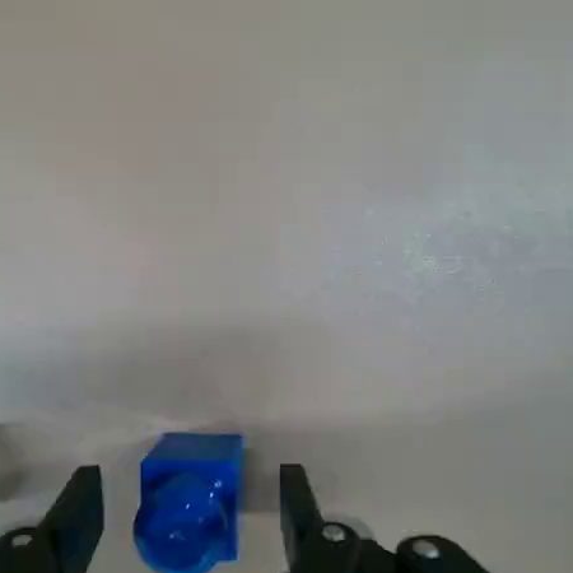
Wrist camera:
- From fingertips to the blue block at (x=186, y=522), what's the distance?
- 1.5 centimetres.
